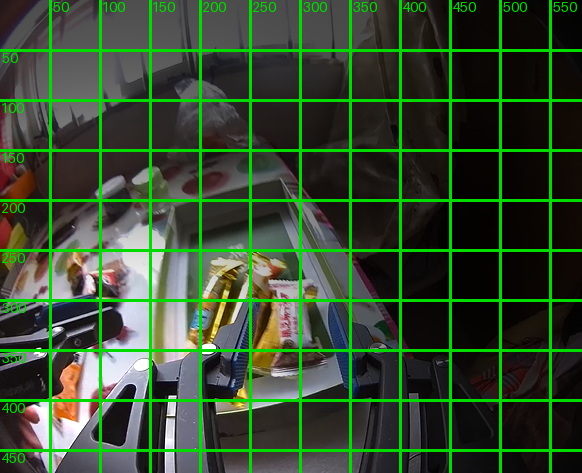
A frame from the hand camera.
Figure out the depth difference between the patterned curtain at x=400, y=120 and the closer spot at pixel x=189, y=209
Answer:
5.4 in
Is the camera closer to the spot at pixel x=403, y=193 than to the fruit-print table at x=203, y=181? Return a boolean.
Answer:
false
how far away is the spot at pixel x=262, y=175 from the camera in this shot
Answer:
14.5 in
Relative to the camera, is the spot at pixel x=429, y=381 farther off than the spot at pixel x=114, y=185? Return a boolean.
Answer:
false
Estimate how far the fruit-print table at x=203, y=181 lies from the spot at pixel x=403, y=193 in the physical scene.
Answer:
17.5 in
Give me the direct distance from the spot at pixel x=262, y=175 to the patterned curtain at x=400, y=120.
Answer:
13.4 in
